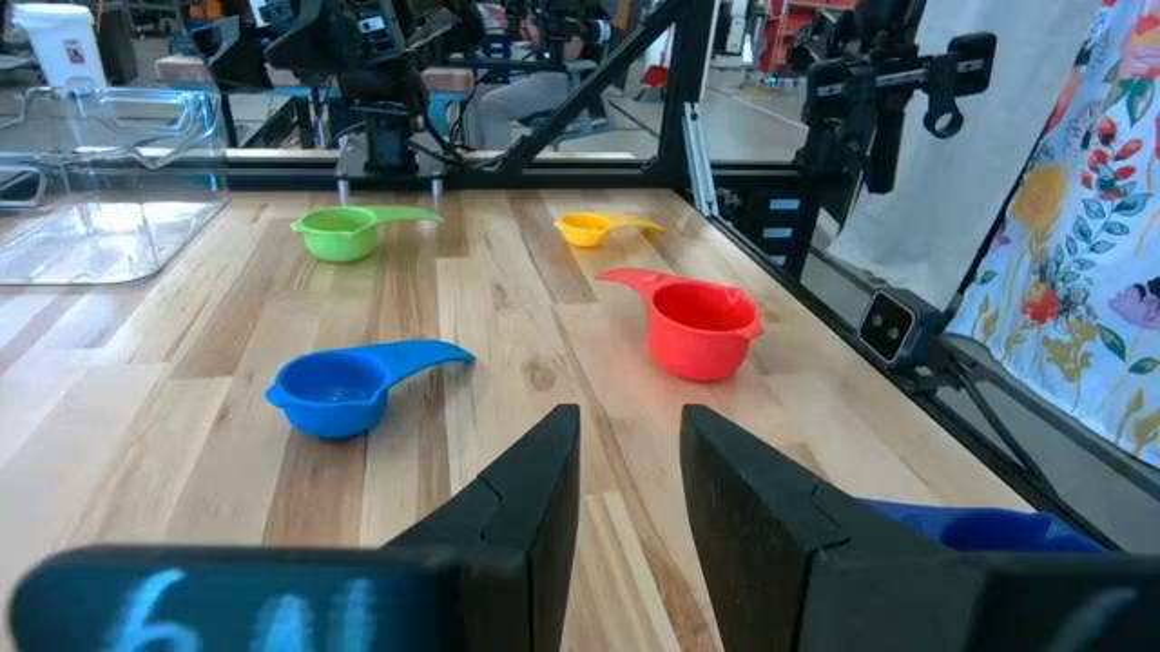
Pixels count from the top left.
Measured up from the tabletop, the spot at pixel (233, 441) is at 0 millimetres.
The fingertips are 164 millimetres off the tabletop.
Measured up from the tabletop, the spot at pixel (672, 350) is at 22 millimetres.
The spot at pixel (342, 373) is 20 millimetres above the tabletop.
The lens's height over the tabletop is 235 millimetres.
